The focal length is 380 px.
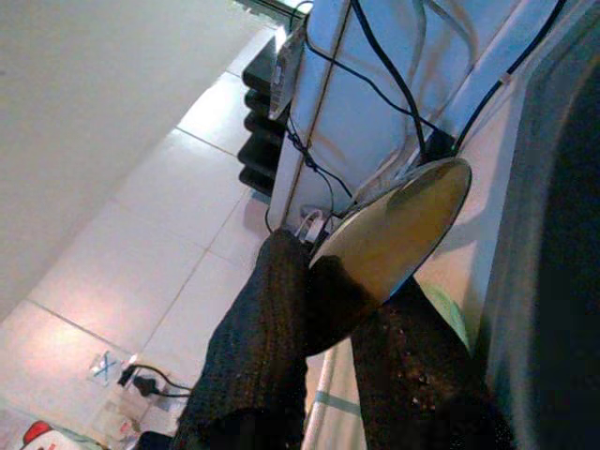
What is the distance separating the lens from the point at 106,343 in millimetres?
849

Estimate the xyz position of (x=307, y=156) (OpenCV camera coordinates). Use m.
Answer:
(0.017, -0.102, 0.602)

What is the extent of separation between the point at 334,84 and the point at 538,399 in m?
0.427

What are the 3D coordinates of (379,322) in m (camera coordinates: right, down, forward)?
(0.015, 0.019, 0.069)

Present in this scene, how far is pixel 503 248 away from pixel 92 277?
912mm

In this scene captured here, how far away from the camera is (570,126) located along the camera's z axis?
26.0cm

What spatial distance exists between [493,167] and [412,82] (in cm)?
17.0

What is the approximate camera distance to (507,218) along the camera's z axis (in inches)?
10.18

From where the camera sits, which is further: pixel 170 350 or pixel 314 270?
pixel 170 350

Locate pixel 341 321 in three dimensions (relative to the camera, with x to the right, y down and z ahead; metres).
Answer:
(0.009, 0.020, 0.075)

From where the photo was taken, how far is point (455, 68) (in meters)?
0.425

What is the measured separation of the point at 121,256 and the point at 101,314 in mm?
141

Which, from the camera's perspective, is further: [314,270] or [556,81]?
[556,81]

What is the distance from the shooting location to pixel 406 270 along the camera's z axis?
0.071m

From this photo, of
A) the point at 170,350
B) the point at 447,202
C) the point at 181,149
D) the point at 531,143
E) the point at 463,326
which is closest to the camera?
the point at 447,202

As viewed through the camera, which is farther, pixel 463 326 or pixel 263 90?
pixel 263 90

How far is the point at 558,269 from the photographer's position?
8.53 inches

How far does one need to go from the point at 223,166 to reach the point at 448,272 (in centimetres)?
79.3

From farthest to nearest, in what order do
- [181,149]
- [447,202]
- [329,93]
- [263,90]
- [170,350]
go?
1. [181,149]
2. [170,350]
3. [263,90]
4. [329,93]
5. [447,202]

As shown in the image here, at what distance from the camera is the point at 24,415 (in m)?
0.790

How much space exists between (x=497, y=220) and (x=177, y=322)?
2.511 ft

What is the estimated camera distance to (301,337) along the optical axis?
0.063 meters

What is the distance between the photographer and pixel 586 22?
0.934 ft
